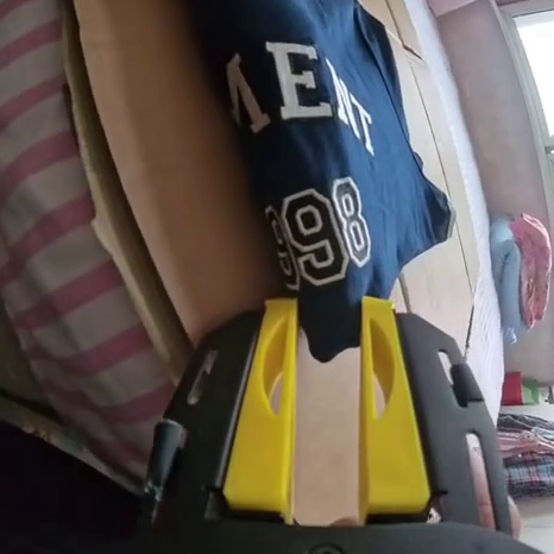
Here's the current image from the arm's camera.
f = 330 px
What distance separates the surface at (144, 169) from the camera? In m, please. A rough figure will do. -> about 0.19 m
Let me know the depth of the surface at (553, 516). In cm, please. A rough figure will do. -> about 120 cm
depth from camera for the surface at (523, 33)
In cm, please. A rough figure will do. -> about 195 cm
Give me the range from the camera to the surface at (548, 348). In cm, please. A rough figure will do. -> about 242 cm
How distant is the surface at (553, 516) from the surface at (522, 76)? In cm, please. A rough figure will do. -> about 309 cm
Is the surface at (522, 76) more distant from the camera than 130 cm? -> yes
